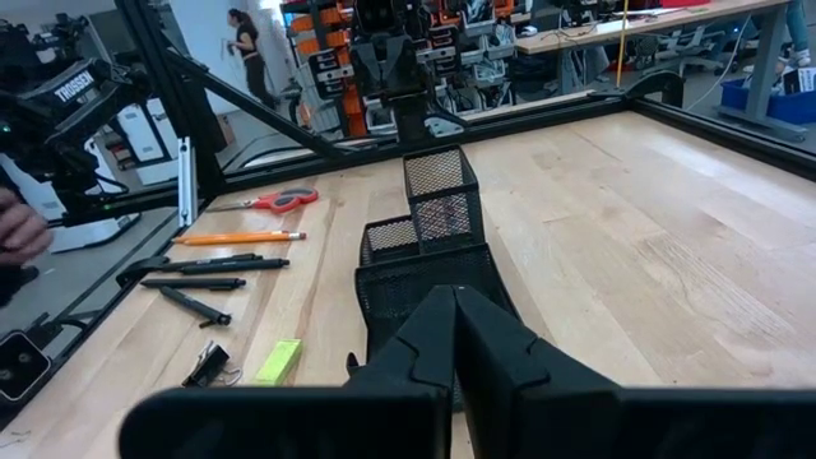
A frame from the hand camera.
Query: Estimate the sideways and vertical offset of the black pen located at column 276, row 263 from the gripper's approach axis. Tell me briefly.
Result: Move 6.1in to the left and 5.2in down.
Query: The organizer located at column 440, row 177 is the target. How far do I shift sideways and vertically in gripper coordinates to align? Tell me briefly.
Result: Go 0.6in to the right and 0.9in down.
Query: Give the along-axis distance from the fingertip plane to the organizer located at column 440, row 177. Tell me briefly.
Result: It's 9.4in.
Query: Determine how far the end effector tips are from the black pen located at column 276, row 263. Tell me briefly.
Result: 14.5in from the fingertips.
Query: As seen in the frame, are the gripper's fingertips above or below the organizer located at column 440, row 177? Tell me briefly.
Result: The gripper's fingertips appear below the organizer located at column 440, row 177 in the frame.
